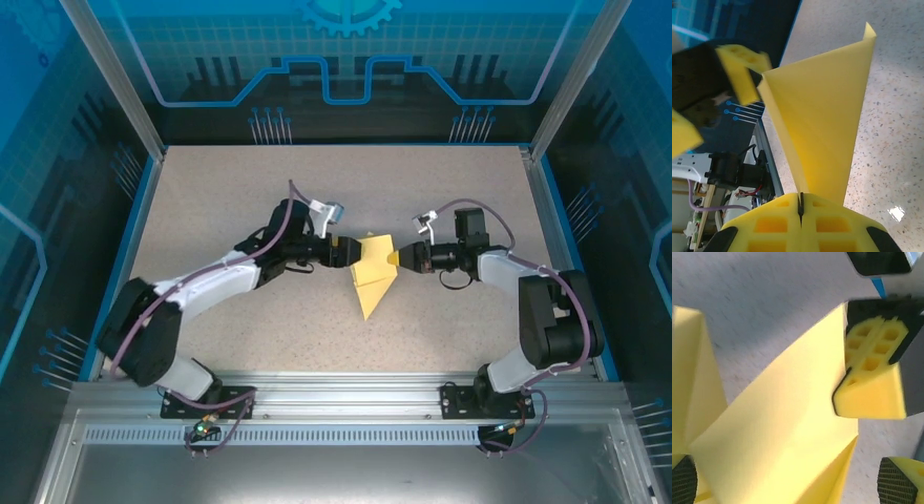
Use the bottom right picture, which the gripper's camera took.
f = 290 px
Question: Give the along-axis distance from the fingertip plane to the paper @ column 768, row 445.
Answer: approx. 2.6 cm

